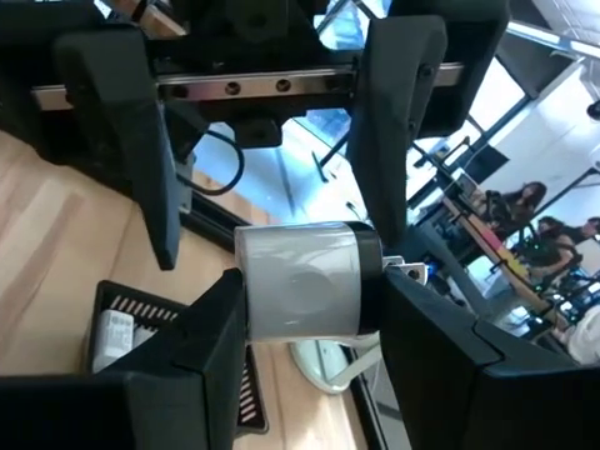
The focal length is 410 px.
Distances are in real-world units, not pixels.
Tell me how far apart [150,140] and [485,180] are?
4.191 metres

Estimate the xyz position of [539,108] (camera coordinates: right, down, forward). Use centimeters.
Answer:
(271.7, -133.0, 472.4)

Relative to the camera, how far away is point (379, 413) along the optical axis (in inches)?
21.22

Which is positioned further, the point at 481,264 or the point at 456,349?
the point at 481,264

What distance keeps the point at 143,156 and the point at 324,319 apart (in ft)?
0.234

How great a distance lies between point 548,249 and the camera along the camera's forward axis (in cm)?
321.1

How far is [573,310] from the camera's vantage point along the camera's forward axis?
328.2 centimetres

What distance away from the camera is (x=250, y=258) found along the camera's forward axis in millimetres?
98

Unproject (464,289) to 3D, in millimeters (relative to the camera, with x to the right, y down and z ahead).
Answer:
(1263, 495, 3204)

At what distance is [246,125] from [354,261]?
0.334 feet

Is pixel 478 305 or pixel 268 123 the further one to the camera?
pixel 478 305

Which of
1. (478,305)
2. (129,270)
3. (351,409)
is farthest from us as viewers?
(478,305)

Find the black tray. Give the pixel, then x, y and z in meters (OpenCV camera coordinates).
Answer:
(133, 328), at (-0.142, 0.087, 0.340)

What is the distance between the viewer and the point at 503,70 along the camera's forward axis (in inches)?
179.06

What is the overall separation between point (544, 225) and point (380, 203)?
3870 mm

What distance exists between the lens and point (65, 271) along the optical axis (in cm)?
37.1

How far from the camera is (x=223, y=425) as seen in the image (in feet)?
0.246

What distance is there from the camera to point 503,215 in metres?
3.574
